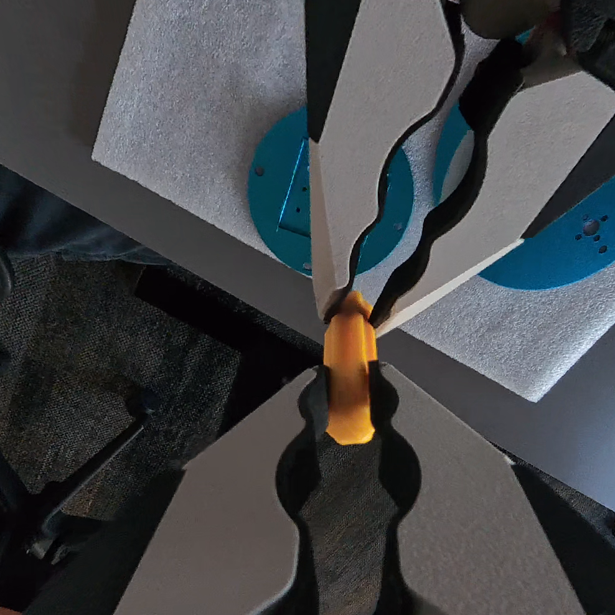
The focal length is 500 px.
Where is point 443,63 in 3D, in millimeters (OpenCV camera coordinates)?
(33, -53, 129)

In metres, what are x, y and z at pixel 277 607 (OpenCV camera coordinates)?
(-0.004, 0.042, 0.063)

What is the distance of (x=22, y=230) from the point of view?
435 millimetres

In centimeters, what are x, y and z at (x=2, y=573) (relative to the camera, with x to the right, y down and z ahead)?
(-49.3, 44.6, 79.2)

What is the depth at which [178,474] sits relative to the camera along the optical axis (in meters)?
0.09

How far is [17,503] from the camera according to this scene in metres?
1.09

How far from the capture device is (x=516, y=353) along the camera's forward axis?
293 mm

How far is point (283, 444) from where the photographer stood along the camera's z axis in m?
0.10

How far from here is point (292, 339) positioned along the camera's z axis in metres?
1.10

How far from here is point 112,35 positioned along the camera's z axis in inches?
9.73

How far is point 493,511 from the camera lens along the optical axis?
0.249 feet

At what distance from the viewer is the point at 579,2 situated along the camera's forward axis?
11.5 cm
